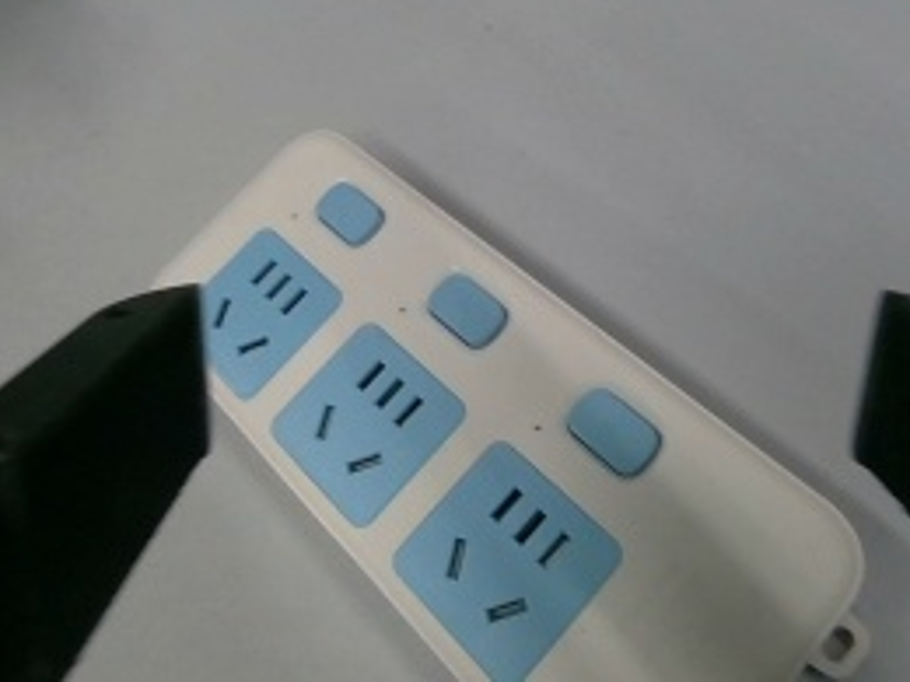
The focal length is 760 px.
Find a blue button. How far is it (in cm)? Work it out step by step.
Pixel: (610, 428)
Edges: (582, 400), (647, 464)
Size in pixels = sqrt((647 - 582)**2 + (464 - 400)**2) = 91 px
Real size ~ 1.7 cm
Distance = focal length * real size / size in pixels = 760 * 1.7 / 91 = 14.2 cm
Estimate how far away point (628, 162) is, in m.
0.209
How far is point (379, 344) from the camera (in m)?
0.173
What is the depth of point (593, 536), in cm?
14.4
